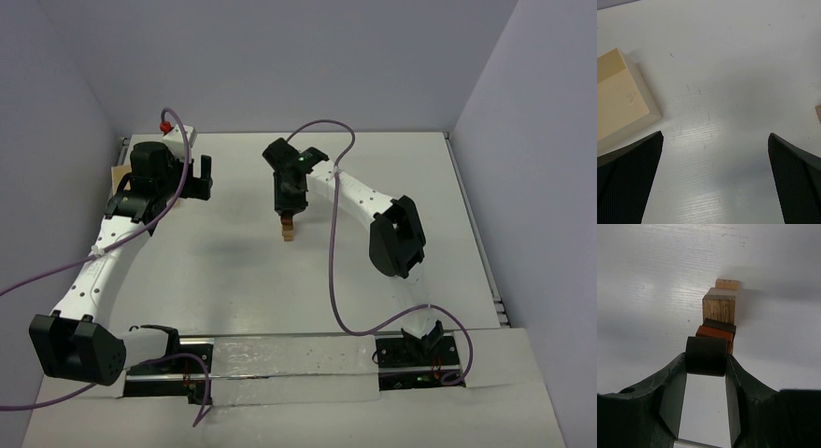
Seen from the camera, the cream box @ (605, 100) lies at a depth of 0.420 m.
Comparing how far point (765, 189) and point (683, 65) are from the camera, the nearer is point (765, 189).
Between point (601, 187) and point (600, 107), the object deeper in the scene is point (600, 107).
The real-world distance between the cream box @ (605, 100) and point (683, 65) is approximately 0.190 m.
